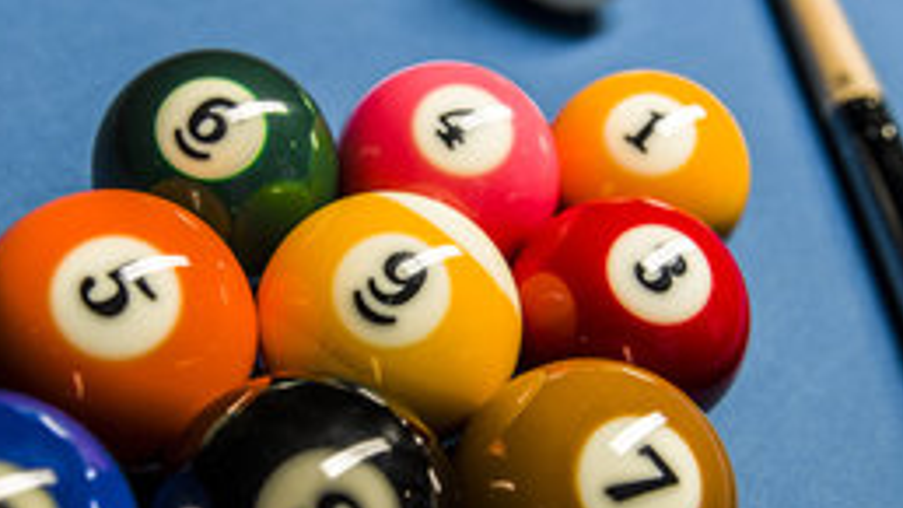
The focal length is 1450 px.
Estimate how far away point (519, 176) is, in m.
0.350
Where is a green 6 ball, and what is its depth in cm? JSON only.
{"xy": [222, 145], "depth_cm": 32.5}
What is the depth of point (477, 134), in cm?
34.8
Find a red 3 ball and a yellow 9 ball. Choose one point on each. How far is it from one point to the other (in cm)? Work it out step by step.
Red 3 ball: at (635, 296), depth ≈ 32.2 cm
Yellow 9 ball: at (393, 303), depth ≈ 30.2 cm
Offset across the image ≈ 5.3 cm
Depth offset = 32.2 − 30.2 = 2.0 cm
Total distance = √(offset across the image² + depth offset²) = √(5.3² + 2.0²) = 5.7 cm
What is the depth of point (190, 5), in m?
0.444
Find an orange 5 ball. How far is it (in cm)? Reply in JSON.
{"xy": [113, 317], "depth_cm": 28.6}
